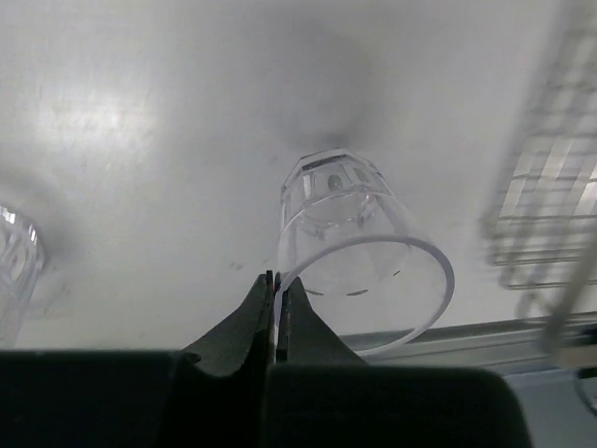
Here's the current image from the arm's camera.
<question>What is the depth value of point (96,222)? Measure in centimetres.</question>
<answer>25.3 centimetres</answer>
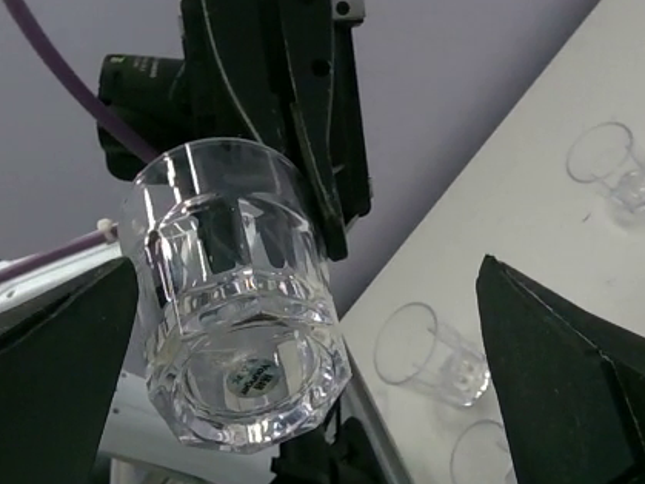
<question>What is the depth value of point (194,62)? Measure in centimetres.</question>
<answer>23.7 centimetres</answer>
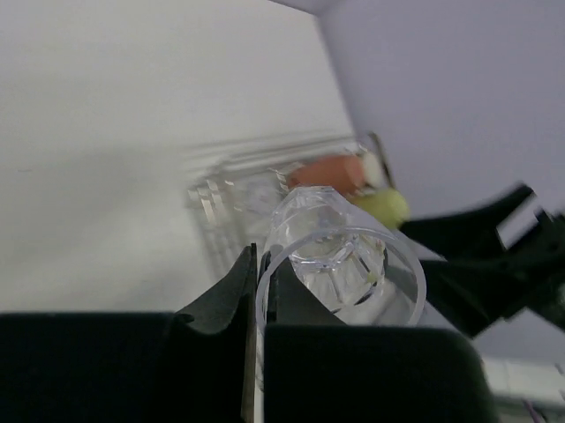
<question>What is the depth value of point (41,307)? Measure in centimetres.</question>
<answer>31.2 centimetres</answer>
